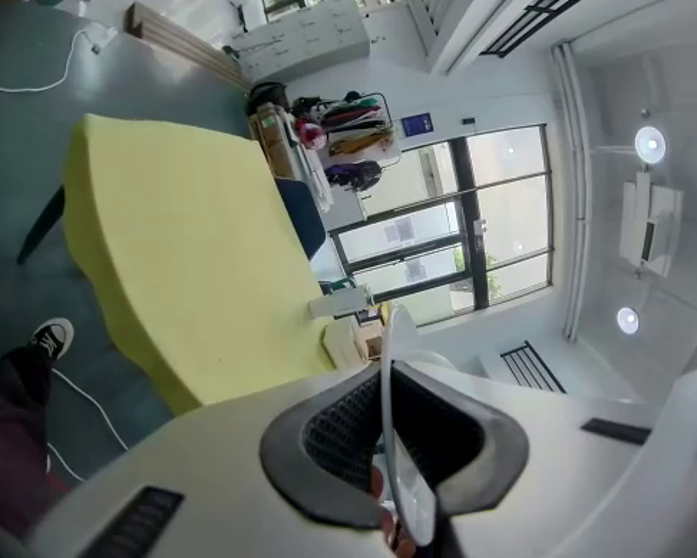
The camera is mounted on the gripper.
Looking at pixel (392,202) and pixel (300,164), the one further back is pixel (392,202).
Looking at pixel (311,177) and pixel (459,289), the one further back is pixel (459,289).
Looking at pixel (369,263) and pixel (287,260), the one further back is pixel (369,263).
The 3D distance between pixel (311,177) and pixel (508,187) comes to 11.6 feet.
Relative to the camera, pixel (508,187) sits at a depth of 10.3 feet.
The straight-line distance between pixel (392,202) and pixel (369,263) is 4.0 feet.
